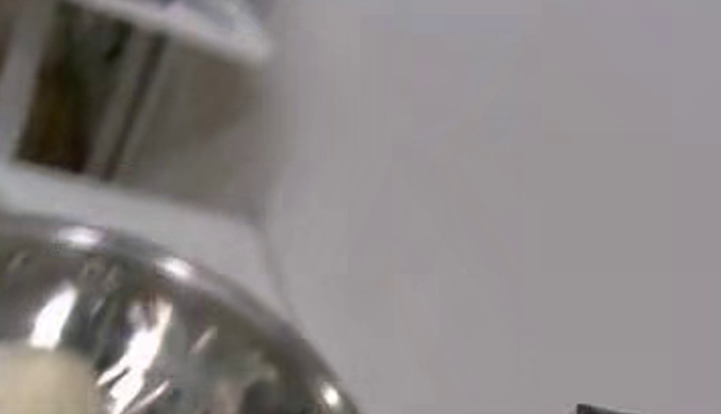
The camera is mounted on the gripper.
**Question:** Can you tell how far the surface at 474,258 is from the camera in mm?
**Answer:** 561 millimetres.

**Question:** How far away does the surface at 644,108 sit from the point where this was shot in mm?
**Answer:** 454 millimetres.

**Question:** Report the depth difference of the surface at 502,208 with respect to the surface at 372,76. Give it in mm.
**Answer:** -239 millimetres.

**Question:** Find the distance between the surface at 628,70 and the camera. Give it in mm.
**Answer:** 475 millimetres.

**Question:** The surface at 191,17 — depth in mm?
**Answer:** 822 millimetres.

